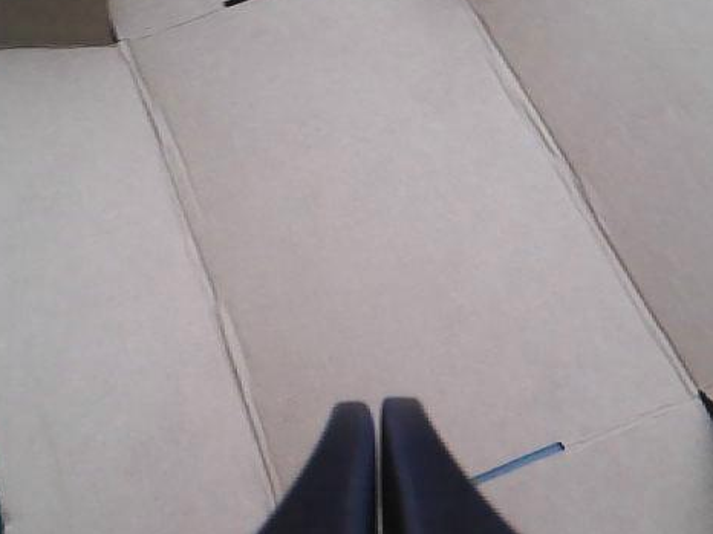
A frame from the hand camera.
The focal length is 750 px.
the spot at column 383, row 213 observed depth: 34.8 cm
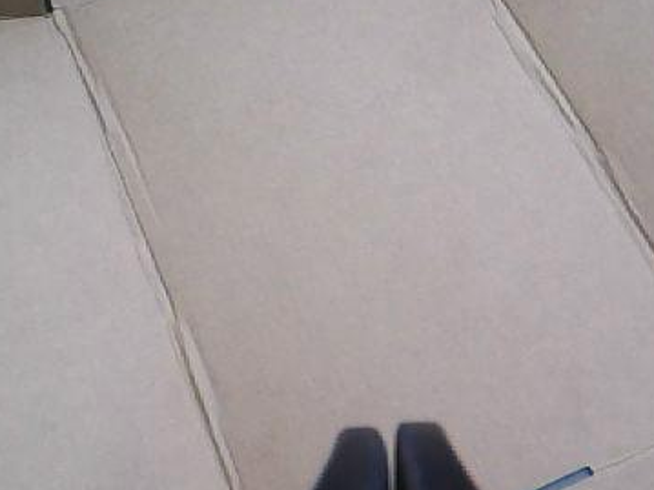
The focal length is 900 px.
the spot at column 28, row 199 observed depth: 36.6 cm
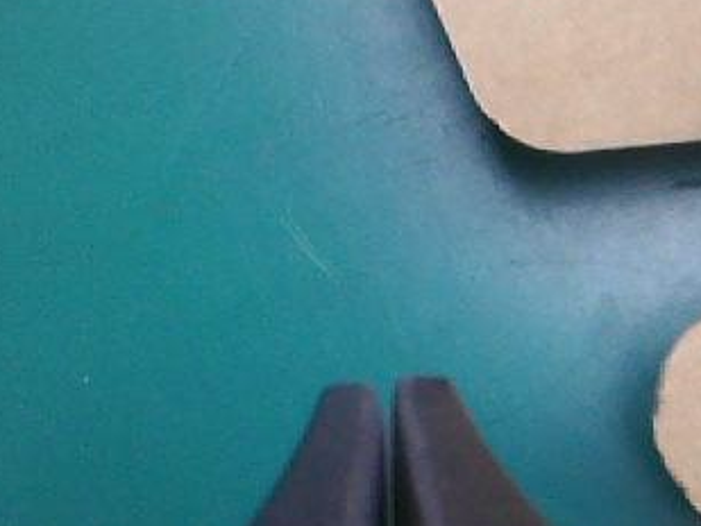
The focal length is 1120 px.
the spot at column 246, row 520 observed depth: 24.7 cm
